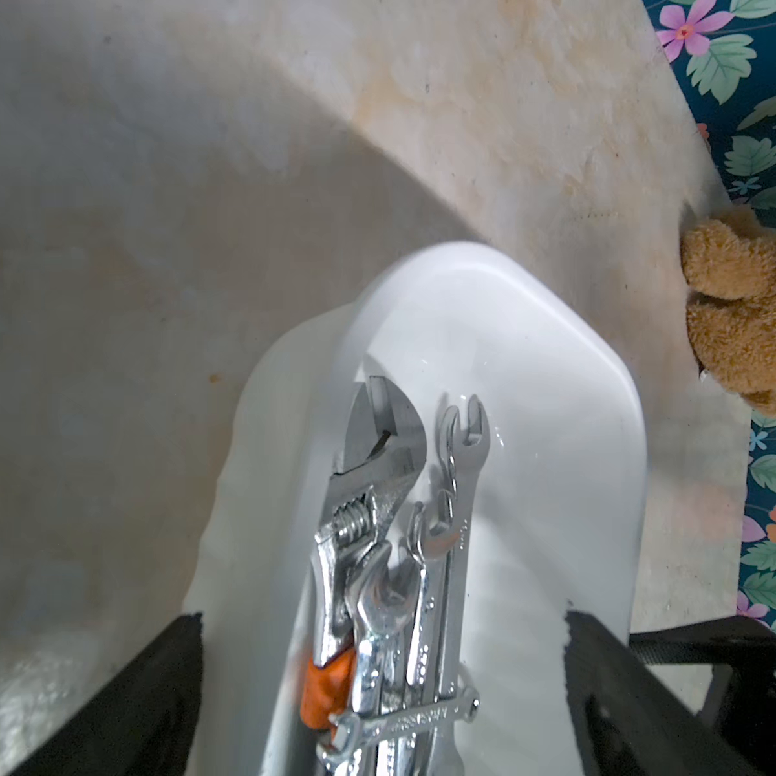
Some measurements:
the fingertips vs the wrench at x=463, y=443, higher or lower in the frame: Lower.
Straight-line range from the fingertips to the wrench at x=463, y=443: 11 cm.
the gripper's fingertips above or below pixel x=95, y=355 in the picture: Below.
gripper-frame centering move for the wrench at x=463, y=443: Right 3 cm / down 2 cm.
